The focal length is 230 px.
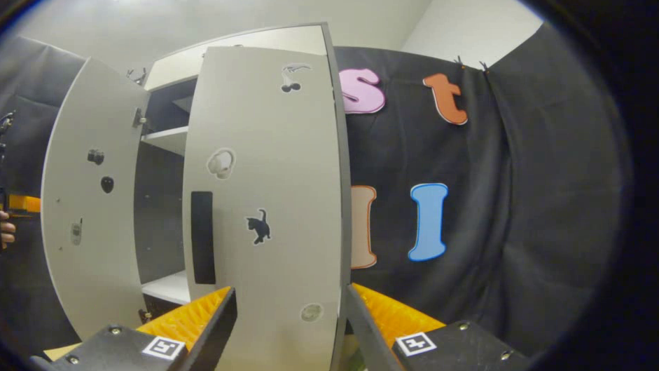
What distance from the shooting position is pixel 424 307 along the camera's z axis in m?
0.737

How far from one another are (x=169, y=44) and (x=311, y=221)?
2082 millimetres

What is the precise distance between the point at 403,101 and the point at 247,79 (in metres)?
0.649

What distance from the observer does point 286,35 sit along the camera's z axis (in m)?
0.454

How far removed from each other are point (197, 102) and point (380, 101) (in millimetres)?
669

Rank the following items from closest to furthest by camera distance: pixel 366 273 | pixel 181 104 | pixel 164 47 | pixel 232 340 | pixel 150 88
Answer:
pixel 232 340 → pixel 150 88 → pixel 181 104 → pixel 366 273 → pixel 164 47

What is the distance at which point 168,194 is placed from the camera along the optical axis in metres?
0.544

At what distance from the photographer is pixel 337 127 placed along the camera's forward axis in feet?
1.305

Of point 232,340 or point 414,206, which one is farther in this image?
point 414,206

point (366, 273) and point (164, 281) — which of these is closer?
point (164, 281)

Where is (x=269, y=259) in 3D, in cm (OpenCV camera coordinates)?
(-9.5, 13.9, 34.2)

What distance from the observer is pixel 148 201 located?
1.496 feet

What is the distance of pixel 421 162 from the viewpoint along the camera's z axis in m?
0.782

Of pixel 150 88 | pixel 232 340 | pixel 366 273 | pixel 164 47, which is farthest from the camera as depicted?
pixel 164 47

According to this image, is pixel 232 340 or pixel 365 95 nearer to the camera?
pixel 232 340

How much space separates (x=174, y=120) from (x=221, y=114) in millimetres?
395

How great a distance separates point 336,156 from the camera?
390 mm

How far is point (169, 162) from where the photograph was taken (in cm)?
55.3

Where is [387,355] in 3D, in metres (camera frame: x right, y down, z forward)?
(0.028, 0.076, 0.064)

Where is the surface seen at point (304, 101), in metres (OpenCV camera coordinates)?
(-0.041, -0.178, 0.389)

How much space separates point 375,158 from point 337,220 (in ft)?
1.500

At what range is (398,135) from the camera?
2.575 ft

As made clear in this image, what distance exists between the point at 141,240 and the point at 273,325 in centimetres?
41.7
